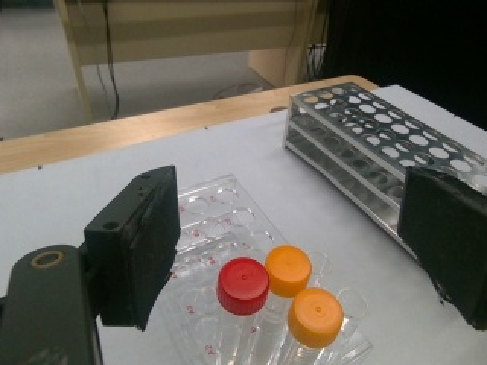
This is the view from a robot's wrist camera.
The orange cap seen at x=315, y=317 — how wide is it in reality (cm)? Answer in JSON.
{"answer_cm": 2}
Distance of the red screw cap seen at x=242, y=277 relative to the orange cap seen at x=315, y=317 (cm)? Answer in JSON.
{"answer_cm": 3}
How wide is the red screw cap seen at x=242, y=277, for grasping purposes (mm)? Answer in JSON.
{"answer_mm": 19}
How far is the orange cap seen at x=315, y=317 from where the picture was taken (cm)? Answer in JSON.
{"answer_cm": 13}
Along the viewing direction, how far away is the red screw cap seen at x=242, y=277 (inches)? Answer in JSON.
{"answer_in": 5}
